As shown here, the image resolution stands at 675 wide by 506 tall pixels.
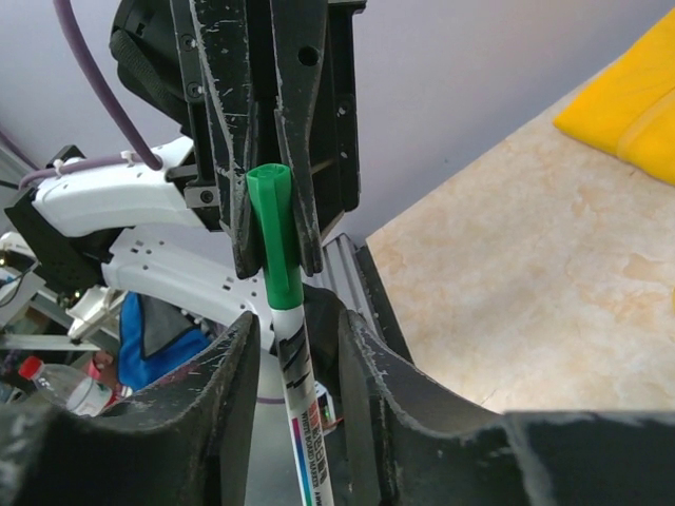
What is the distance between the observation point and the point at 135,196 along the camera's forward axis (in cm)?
35.4

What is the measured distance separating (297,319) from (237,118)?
0.236 ft

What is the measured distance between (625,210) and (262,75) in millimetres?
464

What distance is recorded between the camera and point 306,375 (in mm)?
140

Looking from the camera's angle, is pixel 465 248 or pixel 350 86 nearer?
pixel 350 86

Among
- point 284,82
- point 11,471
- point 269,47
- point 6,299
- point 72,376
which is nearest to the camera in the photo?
point 11,471

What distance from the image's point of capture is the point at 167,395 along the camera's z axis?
77mm

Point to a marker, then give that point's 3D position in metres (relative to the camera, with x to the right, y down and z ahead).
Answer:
[287,285], at (-0.015, 0.009, 0.131)

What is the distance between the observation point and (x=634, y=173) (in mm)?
518

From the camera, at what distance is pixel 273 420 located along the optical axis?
2.023 ft

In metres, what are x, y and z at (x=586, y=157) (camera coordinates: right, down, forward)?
(0.307, -0.118, 0.577)

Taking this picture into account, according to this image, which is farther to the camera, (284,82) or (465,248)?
(465,248)

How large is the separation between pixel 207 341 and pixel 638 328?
2.170 feet

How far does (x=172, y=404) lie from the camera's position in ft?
0.234

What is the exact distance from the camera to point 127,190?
13.85 inches

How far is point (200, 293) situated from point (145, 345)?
0.484 m

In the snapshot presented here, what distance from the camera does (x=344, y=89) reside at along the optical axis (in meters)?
0.184

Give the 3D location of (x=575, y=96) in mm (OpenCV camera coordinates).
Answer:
(336, -222, 662)
